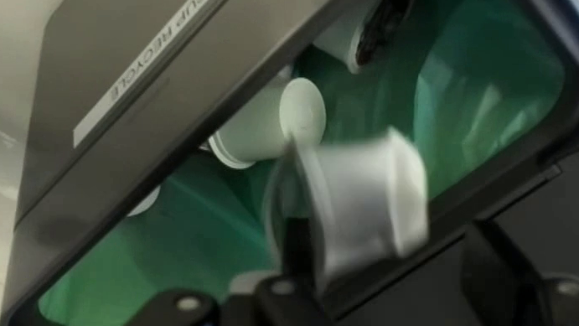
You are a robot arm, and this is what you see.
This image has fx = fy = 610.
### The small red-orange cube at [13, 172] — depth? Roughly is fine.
I can't see the small red-orange cube here.

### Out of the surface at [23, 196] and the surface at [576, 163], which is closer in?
the surface at [576, 163]

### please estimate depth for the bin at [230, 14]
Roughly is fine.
198 mm or so.

